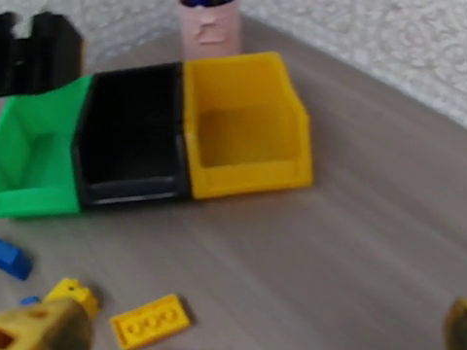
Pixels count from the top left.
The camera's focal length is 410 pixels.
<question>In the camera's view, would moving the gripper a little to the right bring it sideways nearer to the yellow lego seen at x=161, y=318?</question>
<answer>no</answer>
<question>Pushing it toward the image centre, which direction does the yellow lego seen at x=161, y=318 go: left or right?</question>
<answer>right</answer>
